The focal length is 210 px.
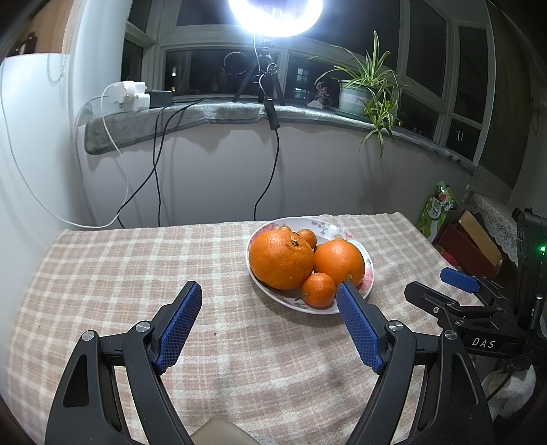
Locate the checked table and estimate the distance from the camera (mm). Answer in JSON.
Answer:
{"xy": [120, 274], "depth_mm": 242}

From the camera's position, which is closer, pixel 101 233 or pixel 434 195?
pixel 101 233

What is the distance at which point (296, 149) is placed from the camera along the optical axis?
1.598 ft

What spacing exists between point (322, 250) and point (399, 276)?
176 millimetres

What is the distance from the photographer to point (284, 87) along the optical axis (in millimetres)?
1023

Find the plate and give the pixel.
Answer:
[368, 264]

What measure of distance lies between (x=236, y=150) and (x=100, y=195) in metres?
0.385

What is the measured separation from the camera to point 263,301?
25.0 centimetres

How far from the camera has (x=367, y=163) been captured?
1.815 ft

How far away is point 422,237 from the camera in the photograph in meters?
0.399

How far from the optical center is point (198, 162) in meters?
0.449

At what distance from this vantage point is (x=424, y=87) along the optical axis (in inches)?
41.62

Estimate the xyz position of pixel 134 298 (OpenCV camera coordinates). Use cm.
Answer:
(-17.3, 9.3, 21.8)

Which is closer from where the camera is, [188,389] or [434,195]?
[188,389]

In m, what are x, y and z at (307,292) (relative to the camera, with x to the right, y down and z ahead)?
(0.040, 0.069, 0.209)

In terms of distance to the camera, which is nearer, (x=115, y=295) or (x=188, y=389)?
(x=188, y=389)

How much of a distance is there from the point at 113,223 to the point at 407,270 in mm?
704

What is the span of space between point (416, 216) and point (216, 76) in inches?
49.93

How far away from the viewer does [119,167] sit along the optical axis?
398 mm
